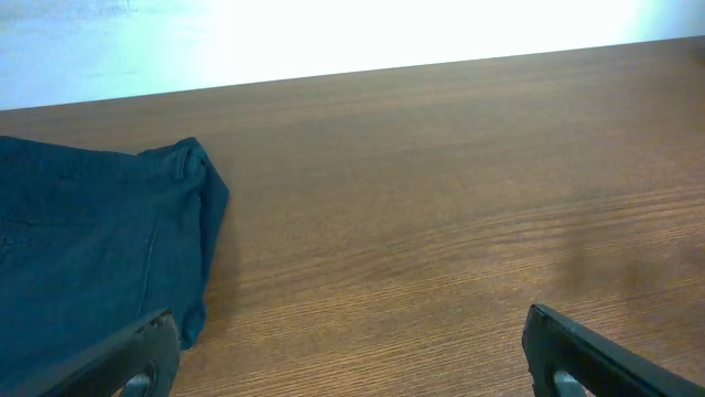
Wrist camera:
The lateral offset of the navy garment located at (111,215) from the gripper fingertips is 198 mm to the left.
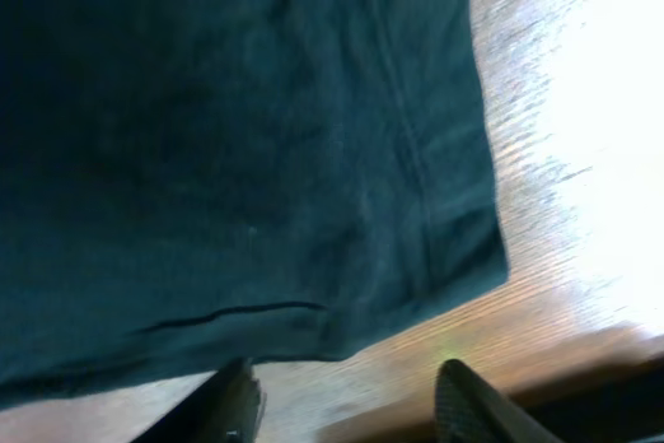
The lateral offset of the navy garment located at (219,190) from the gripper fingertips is 40 mm to the left.
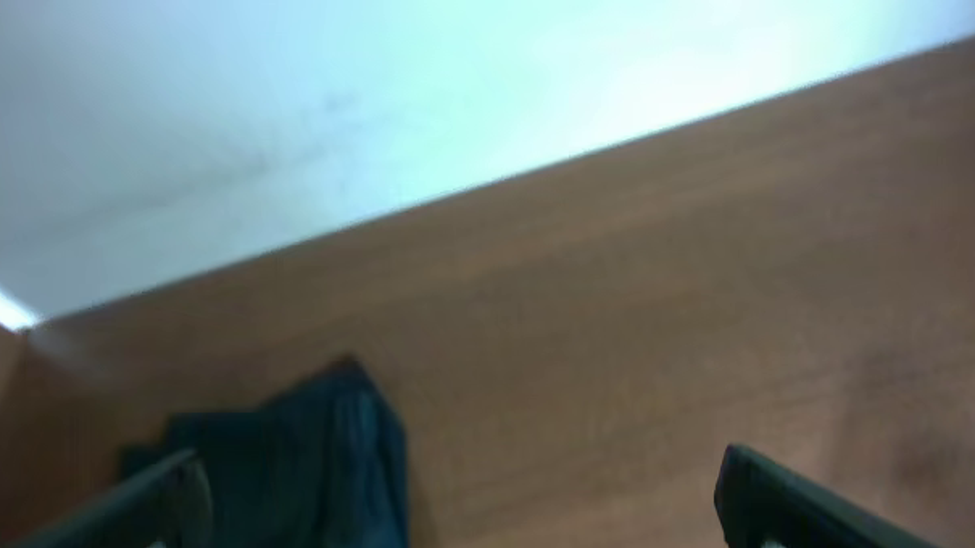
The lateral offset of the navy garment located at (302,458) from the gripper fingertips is 142 mm to the left.
